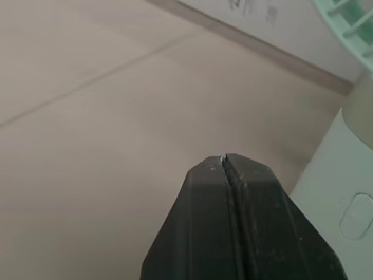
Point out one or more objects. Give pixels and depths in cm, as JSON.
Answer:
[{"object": "oval button", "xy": [358, 215], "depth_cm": 17.3}]

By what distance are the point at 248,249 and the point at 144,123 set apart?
0.218 m

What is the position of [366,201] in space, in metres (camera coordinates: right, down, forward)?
(0.075, 0.026, 0.170)

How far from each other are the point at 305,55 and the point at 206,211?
13.88 inches

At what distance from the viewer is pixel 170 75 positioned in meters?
0.330

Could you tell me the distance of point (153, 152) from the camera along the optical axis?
25.3 cm

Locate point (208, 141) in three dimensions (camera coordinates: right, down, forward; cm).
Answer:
(1.4, 0.1, 26.9)

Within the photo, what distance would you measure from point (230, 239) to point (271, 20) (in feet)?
1.203

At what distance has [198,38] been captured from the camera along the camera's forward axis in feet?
1.290

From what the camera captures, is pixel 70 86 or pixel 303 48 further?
pixel 303 48

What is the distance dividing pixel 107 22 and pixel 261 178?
34.5 centimetres

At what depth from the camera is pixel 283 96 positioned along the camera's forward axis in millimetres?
332

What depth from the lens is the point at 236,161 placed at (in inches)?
3.42

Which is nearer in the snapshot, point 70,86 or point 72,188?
point 72,188

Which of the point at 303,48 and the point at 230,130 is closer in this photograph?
the point at 230,130

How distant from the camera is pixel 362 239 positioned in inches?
6.86

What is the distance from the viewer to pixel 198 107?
0.983ft

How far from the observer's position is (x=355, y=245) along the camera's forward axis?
6.93 inches
